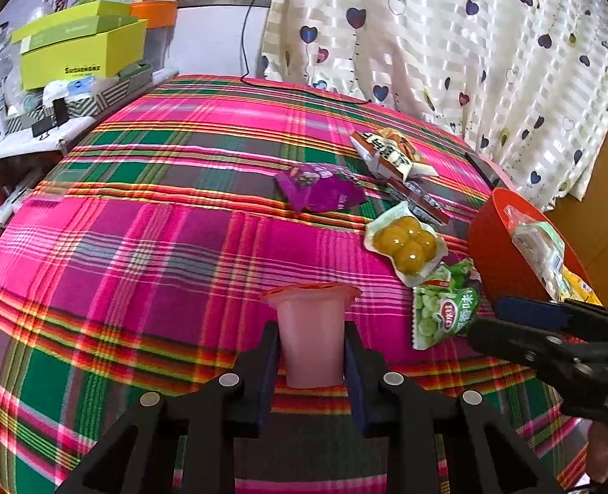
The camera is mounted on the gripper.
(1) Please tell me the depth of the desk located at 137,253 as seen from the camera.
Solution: 153 mm
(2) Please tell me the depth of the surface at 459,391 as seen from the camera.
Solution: 134 mm
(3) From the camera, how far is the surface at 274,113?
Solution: 361 mm
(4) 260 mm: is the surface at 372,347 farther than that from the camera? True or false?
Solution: false
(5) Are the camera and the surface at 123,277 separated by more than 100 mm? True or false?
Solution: true
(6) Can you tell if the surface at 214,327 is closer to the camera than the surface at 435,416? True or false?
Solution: false
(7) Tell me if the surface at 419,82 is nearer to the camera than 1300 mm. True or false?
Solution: true
